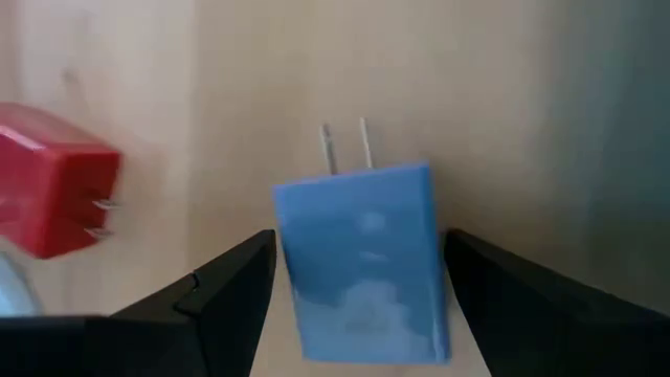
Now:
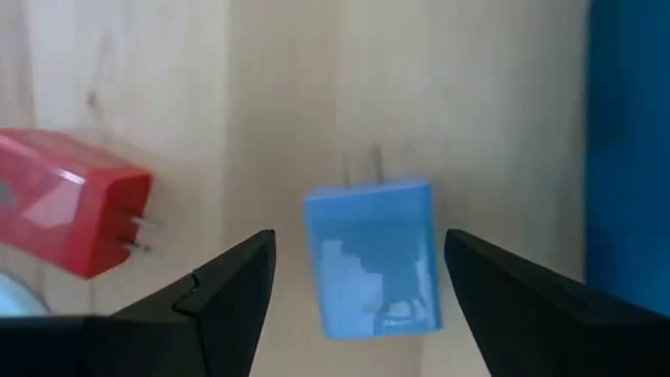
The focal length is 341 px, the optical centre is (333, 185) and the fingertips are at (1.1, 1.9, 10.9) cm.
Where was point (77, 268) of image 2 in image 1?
[33, 247]
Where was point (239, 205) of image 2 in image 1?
[205, 192]
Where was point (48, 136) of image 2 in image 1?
[27, 110]
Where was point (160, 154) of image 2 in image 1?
[131, 134]
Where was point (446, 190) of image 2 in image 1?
[450, 179]
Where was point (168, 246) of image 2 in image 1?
[132, 232]
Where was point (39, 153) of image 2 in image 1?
[9, 125]
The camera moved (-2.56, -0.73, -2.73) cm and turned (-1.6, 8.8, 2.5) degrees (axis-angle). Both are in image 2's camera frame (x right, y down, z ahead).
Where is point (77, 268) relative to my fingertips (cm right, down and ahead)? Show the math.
In image 1: (33, 247)
Lens distortion: small
With the camera's turn undone = (33, 247) rotated by (1.6, -8.8, -2.5) degrees = (-70, 263)
Shift in x = -70 - 77 = -147 px
Pixels from centre = -70 - 333 = -403 px
Depth = (focal length * move right - pixels from centre * move ahead) / shift = (341 * (-2.56) - (-403) * (-2.73)) / (-147) = (-872.96 - 1100.19) / (-147) = -1973.15 / (-147) = 13.4 cm
Right of the camera = (x - centre x) * depth / focal length = (77 - 333) * 13.4 / 341 = -10.1 cm
Down from the camera = (y - centre y) * depth / focal length = (268 - 185) * 13.4 / 341 = 3.3 cm
Offset = (right, down, depth) - fingertips = (-10.1, 3.3, 13.4) - (1.1, 1.9, 10.9) = (-11.2, 1.4, 2.5) cm
Between the fingers? no
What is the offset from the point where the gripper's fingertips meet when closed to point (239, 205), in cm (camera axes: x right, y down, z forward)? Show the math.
In image 1: (205, 192)
Lens distortion: small
With the camera's turn undone = (205, 192) rotated by (1.6, -8.8, -2.5) degrees = (141, 190)
Shift in x = 141 - 239 = -98 px
Pixels from centre = 141 - 333 = -192 px
Depth = (focal length * move right - pixels from centre * move ahead) / shift = (341 * (-2.56) - (-192) * (-2.73)) / (-98) = (-872.96 - 524.16) / (-98) = -1397.12 / (-98) = 14.3 cm
Right of the camera = (x - centre x) * depth / focal length = (239 - 333) * 14.3 / 341 = -3.9 cm
Down from the camera = (y - centre y) * depth / focal length = (205 - 185) * 14.3 / 341 = 0.8 cm
Offset = (right, down, depth) - fingertips = (-3.9, 0.8, 14.3) - (1.1, 1.9, 10.9) = (-5.0, -1.1, 3.4) cm
Between the fingers? no
